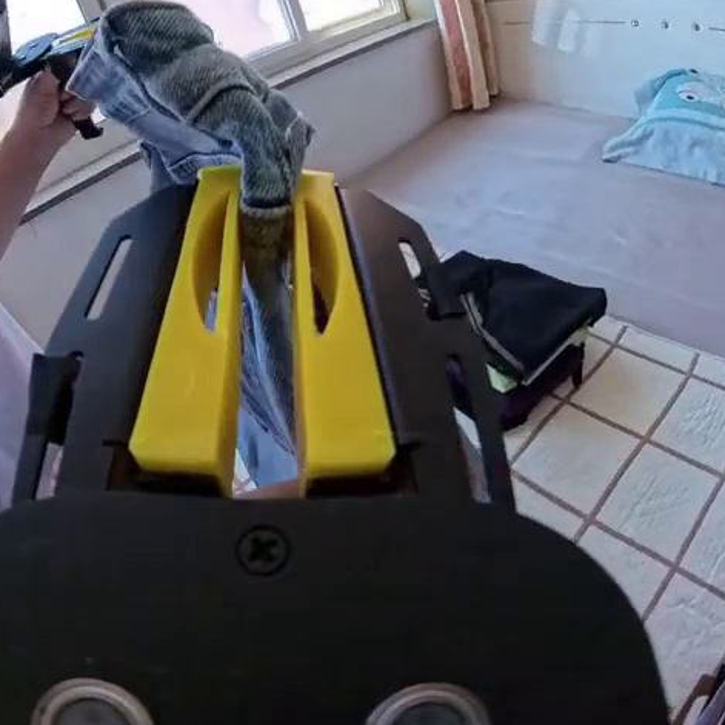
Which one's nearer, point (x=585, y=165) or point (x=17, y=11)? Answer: Point (x=17, y=11)
